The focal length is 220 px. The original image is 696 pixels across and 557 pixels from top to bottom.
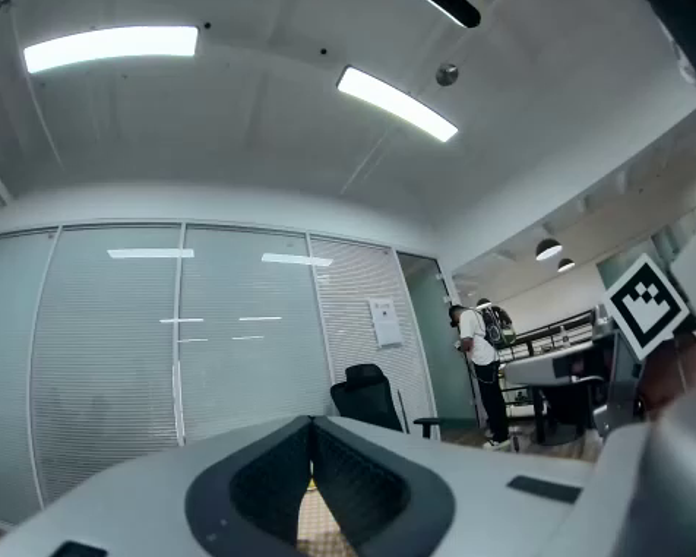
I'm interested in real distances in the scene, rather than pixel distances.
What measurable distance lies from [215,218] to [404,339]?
2.017 meters

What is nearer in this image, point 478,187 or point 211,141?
point 211,141

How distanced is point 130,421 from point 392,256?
106.58 inches

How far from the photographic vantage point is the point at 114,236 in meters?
1.076

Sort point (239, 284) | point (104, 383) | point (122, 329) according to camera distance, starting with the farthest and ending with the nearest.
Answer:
point (239, 284) > point (122, 329) > point (104, 383)

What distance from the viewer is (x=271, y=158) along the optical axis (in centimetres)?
222.8

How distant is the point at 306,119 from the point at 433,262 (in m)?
2.367

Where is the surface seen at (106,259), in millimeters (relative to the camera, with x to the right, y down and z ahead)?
(-1635, -203, 985)

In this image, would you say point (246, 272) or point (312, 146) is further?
point (312, 146)

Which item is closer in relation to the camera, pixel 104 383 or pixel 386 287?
pixel 104 383

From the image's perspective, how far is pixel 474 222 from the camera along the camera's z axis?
9.394ft

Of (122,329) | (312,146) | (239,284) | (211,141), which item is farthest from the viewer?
(312,146)

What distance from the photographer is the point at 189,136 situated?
1.718 m

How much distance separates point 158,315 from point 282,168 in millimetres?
1917

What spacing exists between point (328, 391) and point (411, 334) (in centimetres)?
107.7

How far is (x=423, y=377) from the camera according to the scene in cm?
203.0

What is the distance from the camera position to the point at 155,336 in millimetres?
1005

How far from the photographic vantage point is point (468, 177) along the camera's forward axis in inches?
116.59

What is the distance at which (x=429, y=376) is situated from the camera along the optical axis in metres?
2.037

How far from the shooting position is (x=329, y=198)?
242.7 centimetres

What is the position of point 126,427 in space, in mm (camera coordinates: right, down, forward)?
(-1221, 822, 677)

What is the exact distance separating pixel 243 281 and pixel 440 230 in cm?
284.7

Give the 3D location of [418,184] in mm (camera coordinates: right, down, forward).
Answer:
(1150, -1494, 3494)
